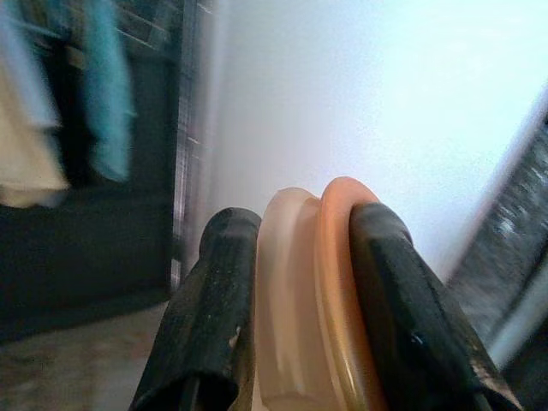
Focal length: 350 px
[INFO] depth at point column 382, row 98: 0.442 m.
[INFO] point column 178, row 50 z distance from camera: 0.827 m.
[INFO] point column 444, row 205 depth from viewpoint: 0.371 m.
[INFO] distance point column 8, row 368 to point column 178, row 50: 0.940 m.
